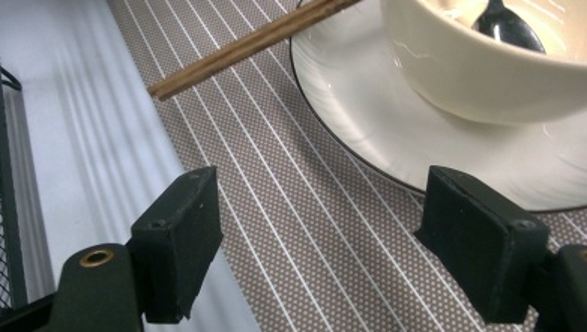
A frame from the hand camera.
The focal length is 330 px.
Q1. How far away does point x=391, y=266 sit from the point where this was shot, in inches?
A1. 5.6 inches

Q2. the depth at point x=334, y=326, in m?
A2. 0.132 metres

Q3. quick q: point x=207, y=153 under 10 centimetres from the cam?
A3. no

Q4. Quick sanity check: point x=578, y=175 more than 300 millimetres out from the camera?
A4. no

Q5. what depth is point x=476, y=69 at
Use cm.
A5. 10.8 centimetres

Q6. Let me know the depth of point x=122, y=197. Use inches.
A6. 6.6 inches

